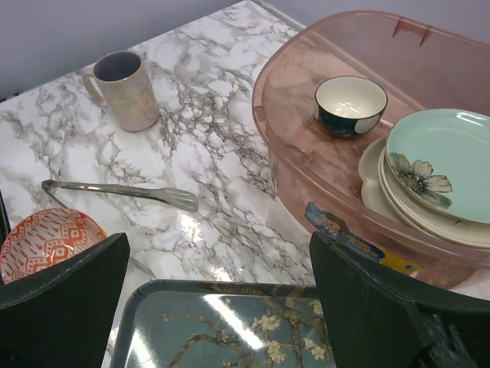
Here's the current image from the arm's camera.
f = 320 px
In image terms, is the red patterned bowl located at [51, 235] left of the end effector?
Yes
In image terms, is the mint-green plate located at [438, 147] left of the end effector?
No
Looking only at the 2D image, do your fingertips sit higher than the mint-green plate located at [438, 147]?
No
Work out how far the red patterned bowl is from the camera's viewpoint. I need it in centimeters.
42.1 cm
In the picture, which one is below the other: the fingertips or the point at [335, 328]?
The point at [335, 328]
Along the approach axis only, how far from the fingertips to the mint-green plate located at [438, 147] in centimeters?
25.9 cm
